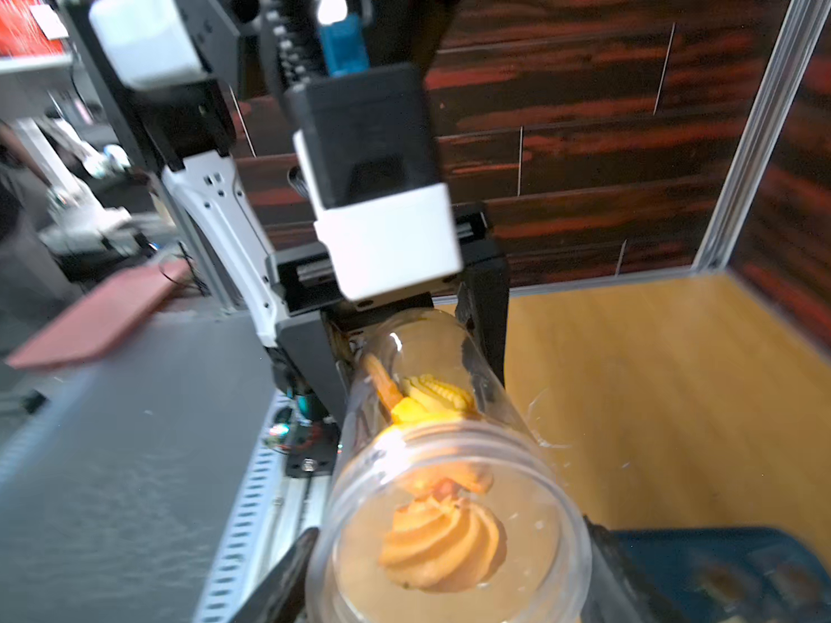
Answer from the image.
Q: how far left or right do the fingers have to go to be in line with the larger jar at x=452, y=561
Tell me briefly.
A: Just about 0.001 metres to the right.
